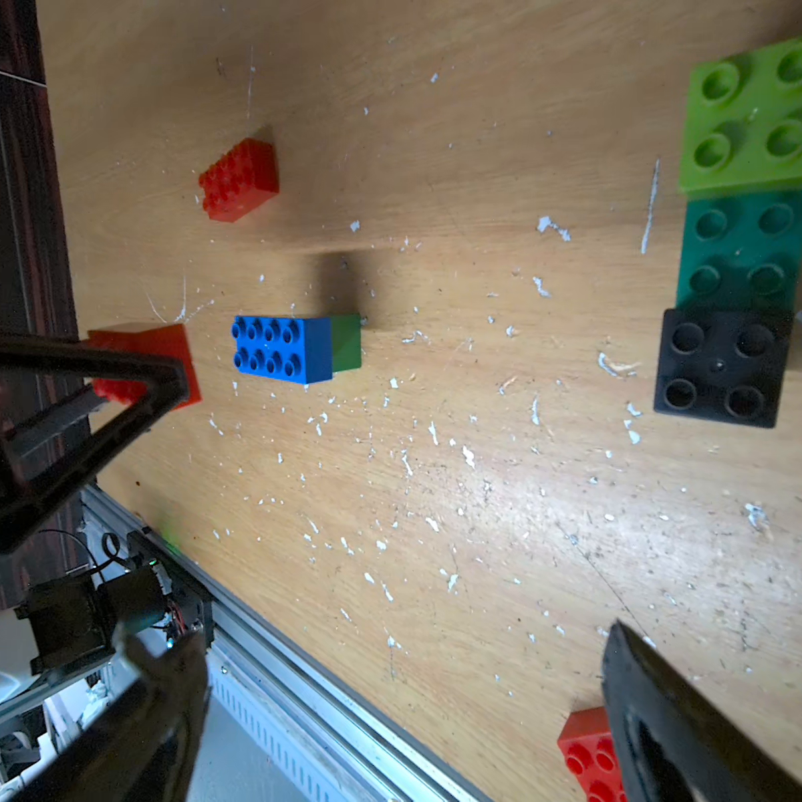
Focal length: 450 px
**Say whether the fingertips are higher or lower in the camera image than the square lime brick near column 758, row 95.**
In the camera image, the fingertips appear lower than the square lime brick near column 758, row 95.

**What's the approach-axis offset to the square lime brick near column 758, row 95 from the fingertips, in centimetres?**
Roughly 7.7 centimetres ahead of the tips.

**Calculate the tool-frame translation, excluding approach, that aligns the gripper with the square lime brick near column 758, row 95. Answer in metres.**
Go 0.095 metres to the right and 0.102 metres up.

